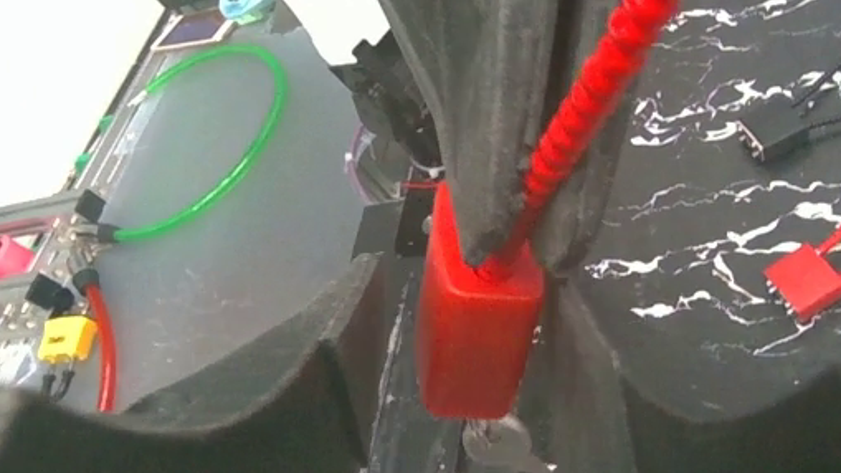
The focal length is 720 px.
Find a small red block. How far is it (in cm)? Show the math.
Position in the image: (805, 280)
Edges: (788, 256), (826, 307)
Size in the image = sqrt((826 - 788)^2 + (307 - 256)^2) = 64 px
Physical size: about 3.4 cm
Depth = focal length * physical size / size in the image = 720 * 3.4 / 64 = 38.2 cm
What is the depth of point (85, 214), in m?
0.792
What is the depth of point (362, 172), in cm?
64.1
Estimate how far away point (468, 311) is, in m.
0.112
